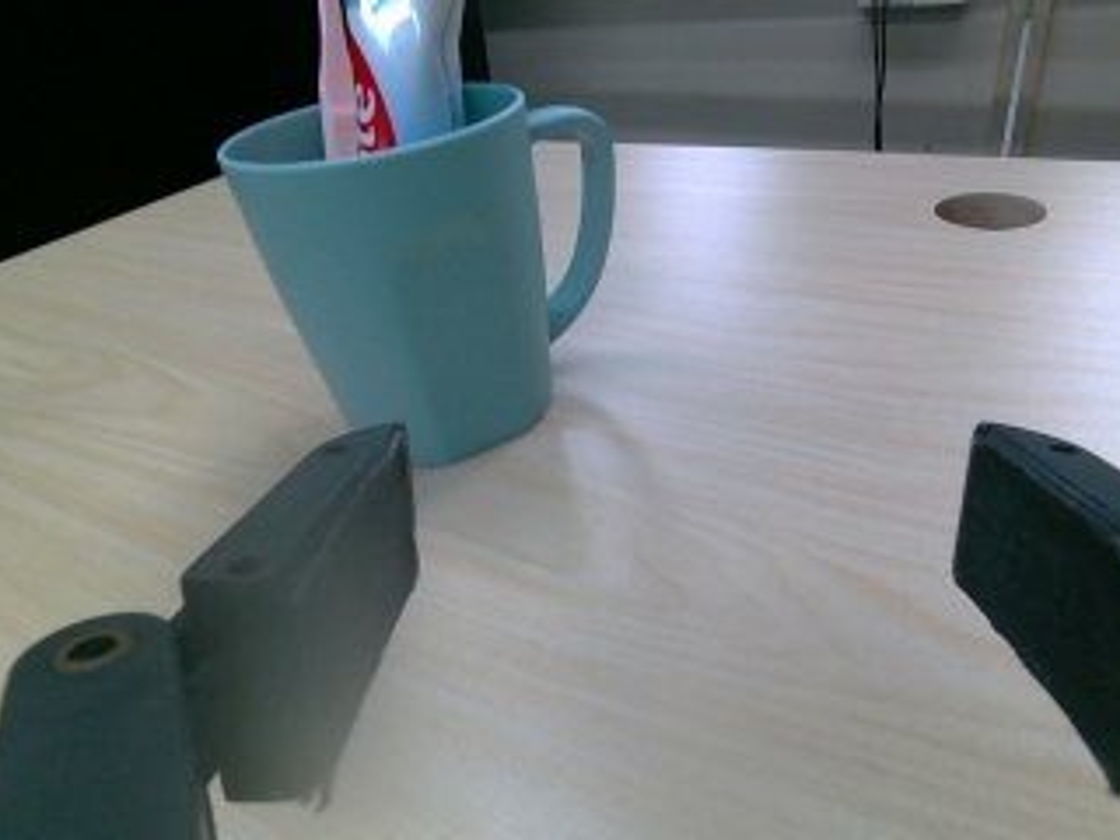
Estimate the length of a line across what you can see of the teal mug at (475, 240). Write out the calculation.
Actual span ≈ 11.3 cm
Endpoints: (296, 320), (613, 179)
Span in pixels = √((613 − 296)² + (320 − 179)²) = 347 px
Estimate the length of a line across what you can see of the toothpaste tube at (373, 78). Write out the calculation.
Actual span ≈ 4.0 cm
Endpoints: (323, 78), (460, 78)
Span in pixels = 460 − 323 = 137 px
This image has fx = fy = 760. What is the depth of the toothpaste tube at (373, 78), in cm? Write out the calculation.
Depth = focal length × actual span ÷ span in pixels = 760 × 4.0 ÷ 137 = 22.2 cm
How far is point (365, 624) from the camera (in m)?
0.08
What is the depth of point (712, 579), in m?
0.19
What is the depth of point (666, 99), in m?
1.46
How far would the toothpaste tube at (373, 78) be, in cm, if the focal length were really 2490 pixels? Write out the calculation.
Depth = focal length × actual span ÷ span in pixels = 2490 × 4.0 ÷ 137 = 72.7 cm
